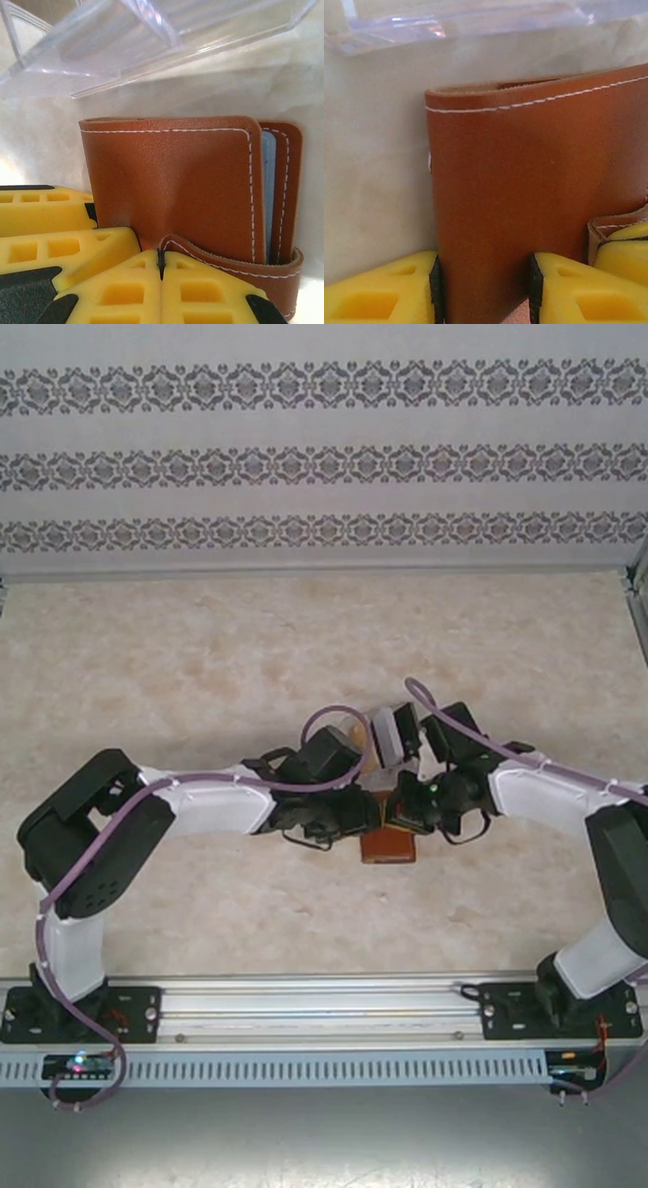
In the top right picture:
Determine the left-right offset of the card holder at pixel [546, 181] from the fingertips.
1.3 centimetres right
